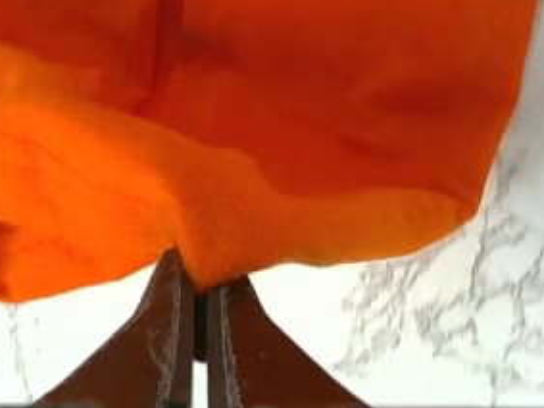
In this photo, of the surface at (x=391, y=222) and the surface at (x=383, y=120), the more distant one is the surface at (x=383, y=120).
The surface at (x=445, y=299) appears at a camera distance of 25.6 cm.
Comparing the surface at (x=235, y=335) and the surface at (x=402, y=270), the more distant object is the surface at (x=402, y=270).
From the viewpoint of this photo, the surface at (x=320, y=391) is 8.3 cm away.
